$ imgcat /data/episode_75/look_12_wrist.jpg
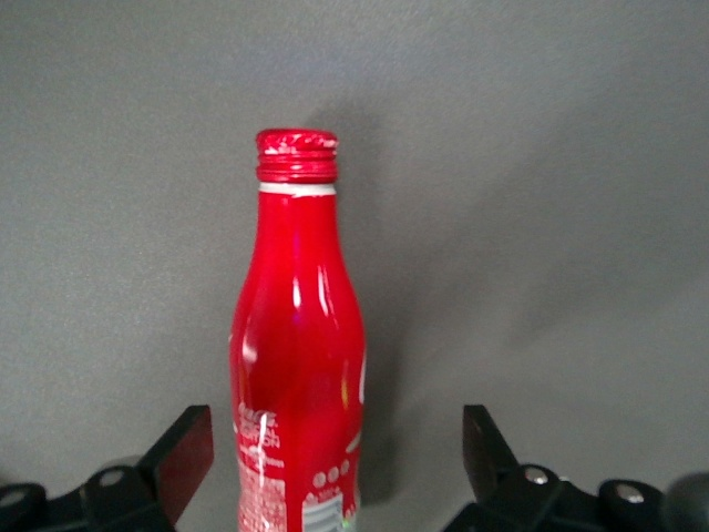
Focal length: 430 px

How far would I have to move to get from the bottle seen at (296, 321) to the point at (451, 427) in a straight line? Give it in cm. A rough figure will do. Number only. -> 11
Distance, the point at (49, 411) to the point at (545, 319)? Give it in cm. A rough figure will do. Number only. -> 23
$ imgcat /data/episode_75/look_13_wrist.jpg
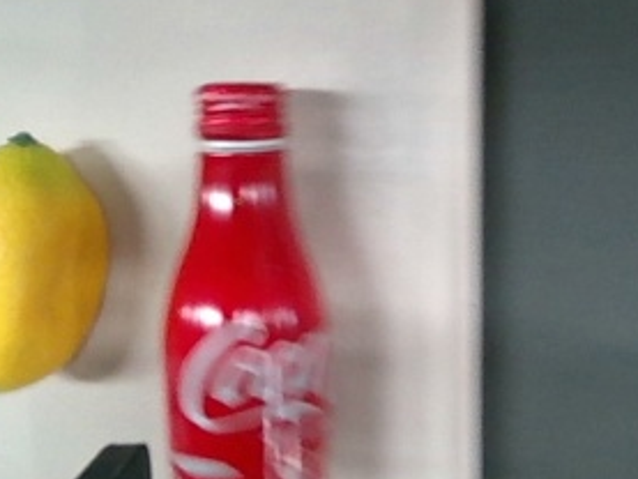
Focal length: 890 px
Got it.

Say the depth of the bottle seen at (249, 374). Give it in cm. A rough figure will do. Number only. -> 26
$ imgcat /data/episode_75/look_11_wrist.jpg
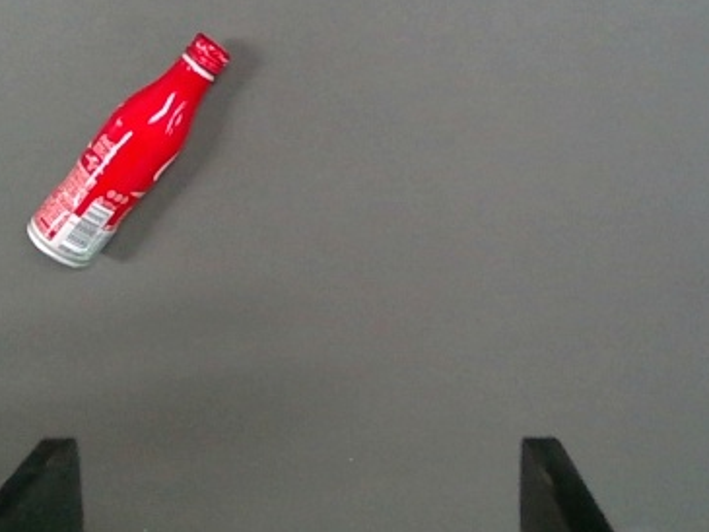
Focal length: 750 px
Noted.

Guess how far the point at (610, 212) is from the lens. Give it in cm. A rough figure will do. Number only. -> 57
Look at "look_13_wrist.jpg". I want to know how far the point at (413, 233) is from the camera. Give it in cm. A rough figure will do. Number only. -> 32
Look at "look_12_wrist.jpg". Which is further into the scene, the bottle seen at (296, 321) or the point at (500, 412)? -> point at (500, 412)
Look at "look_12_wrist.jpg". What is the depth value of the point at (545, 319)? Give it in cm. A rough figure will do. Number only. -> 19
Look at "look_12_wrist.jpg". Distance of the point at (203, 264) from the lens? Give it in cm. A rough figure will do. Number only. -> 18
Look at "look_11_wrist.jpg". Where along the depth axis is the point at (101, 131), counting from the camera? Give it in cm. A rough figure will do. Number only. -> 50
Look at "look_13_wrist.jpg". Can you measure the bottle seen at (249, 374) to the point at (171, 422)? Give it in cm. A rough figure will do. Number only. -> 3
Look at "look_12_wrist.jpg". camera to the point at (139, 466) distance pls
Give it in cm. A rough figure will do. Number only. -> 11
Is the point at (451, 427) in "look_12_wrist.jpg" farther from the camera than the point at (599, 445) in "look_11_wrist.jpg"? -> no
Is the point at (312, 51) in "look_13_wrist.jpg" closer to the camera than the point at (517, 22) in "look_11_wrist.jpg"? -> yes
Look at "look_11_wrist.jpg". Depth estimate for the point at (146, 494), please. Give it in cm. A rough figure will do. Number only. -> 62
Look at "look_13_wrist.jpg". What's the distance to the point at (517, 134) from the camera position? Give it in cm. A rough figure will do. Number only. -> 30
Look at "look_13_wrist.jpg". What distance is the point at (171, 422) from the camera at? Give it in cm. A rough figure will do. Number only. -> 27
